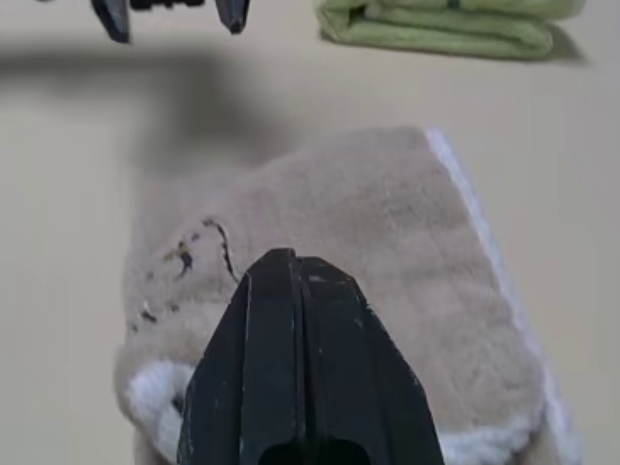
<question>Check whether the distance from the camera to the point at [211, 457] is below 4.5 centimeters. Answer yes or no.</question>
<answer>No.</answer>
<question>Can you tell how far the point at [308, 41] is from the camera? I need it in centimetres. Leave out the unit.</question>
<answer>48.7</answer>
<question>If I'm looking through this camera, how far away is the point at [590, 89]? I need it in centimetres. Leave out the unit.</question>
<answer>48.2</answer>
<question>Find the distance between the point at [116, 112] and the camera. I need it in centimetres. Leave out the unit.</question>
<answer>38.3</answer>
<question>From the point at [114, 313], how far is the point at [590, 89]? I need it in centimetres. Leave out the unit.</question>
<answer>37.1</answer>
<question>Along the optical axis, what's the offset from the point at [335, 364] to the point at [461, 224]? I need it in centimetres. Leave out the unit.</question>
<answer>12.7</answer>
